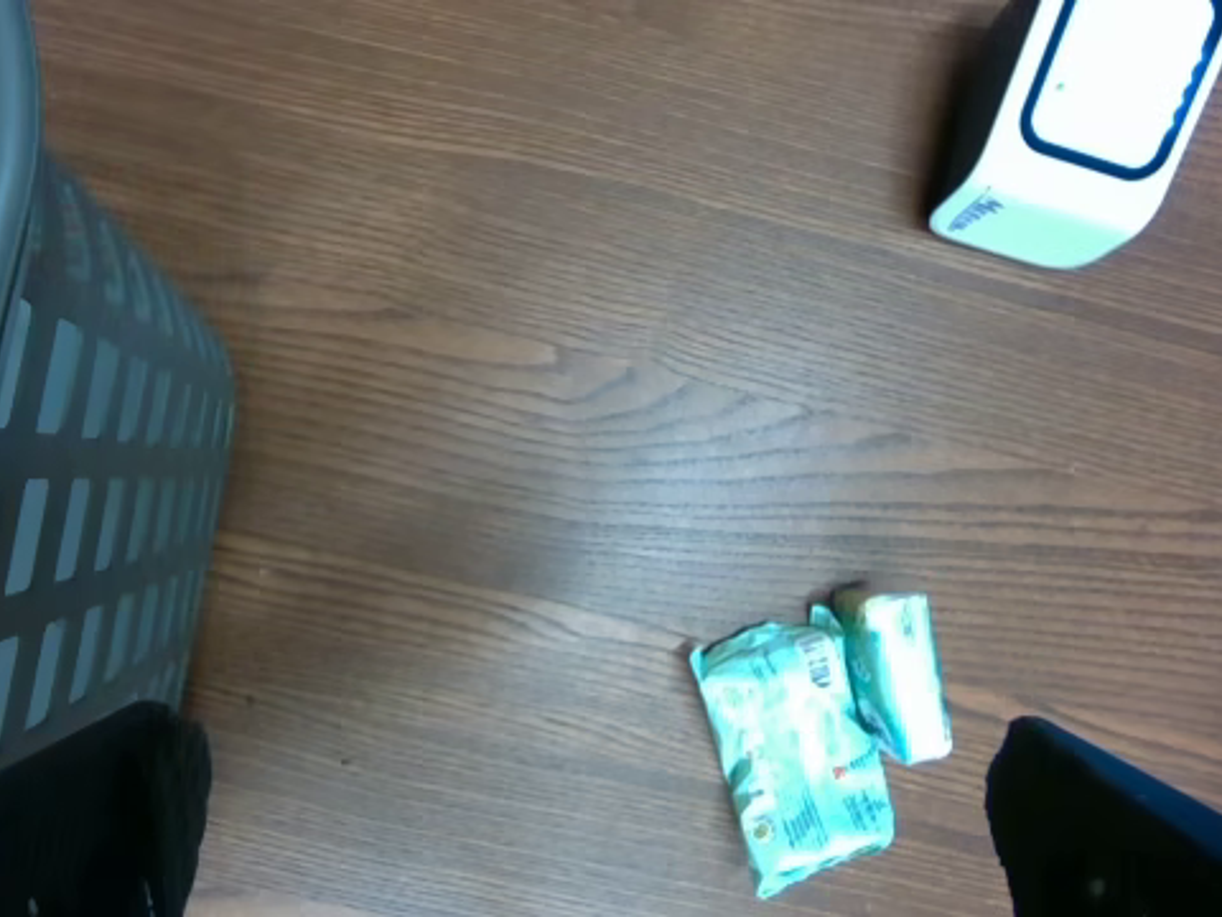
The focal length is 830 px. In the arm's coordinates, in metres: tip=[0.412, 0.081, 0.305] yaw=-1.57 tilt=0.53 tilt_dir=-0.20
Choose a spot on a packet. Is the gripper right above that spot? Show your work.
Packet: at (803, 773)
Going straight down, the gripper lands at: (513, 567)
Error right in the image: about 0.135 m
Error up in the image: about -0.093 m
Image right, in the arm's axes = (cos(yaw), sin(yaw)) = (cos(-1.57), sin(-1.57)) = (0.001, -1.000)
Image up, in the arm's axes = (-sin(yaw), cos(yaw)) = (1.000, 0.001)
Move = error right * image right + error up * image up = 0.135 * (0.001, -1.000) + (-0.093) * (1.000, 0.001) = (-0.093, -0.135) m
New position = tip + move = (0.412, 0.081) + (-0.093, -0.135) = (0.319, -0.054) m
Length of the move = sqrt((-0.093)^2 + (-0.135)^2) = 0.164 m
Lined up (within 0.02 m)? 0.164 >= 0.02, so no
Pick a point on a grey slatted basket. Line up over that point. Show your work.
Grey slatted basket: at (57, 576)
Going straight down, the gripper lands at: (513, 567)
Error right in the image: about -0.117 m
Error up in the image: about 0.010 m
Image right, in the arm's axes = (cos(yaw), sin(yaw)) = (cos(-1.57), sin(-1.57)) = (0.001, -1.000)
Image up, in the arm's axes = (-sin(yaw), cos(yaw)) = (1.000, 0.001)
Move = error right * image right + error up * image up = -0.117 * (0.001, -1.000) + 0.010 * (1.000, 0.001) = (0.010, 0.117) m
New position = tip + move = (0.412, 0.081) + (0.010, 0.117) = (0.422, 0.198) m
Length of the move = sqrt(0.010^2 + 0.117^2) = 0.117 m
Lined up to begin with (within 0.02 m)? 0.117 >= 0.02, so no
